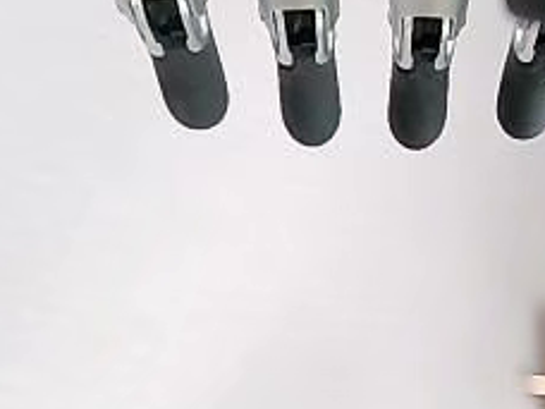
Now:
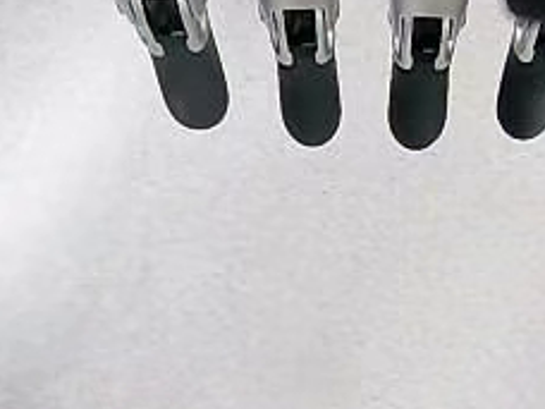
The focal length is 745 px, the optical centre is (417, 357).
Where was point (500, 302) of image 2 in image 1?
[178, 321]
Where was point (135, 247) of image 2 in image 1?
out of view
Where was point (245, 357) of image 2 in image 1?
out of view
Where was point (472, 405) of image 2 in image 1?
out of view
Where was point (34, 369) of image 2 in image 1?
out of view
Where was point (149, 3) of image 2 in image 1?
on the gripper
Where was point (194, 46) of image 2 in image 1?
on the gripper
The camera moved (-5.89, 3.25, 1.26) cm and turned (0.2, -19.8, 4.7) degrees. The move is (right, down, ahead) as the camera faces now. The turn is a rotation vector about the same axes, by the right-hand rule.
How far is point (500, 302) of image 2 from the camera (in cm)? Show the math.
Same point in image 1: (178, 321)
Lens distortion: small
Without the rotation = (178, 321) rotated by (-0.2, 19.8, -4.7) degrees = (441, 334)
Disparity in x = 441 - 500 = -59 px
Pixels from centre = 441 - 417 = 24 px
Depth = (focal length × move right - pixels from centre × move ahead) / disparity = (745 × (-5.89) - 24 × 1.26) / (-59) = (-4388.05 - 30.24) / (-59) = -4418.29 / (-59) = 74.9 cm
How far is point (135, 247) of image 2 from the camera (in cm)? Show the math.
Same point in image 1: out of view, so can't triangulate
Depth ≈ 58.4 cm
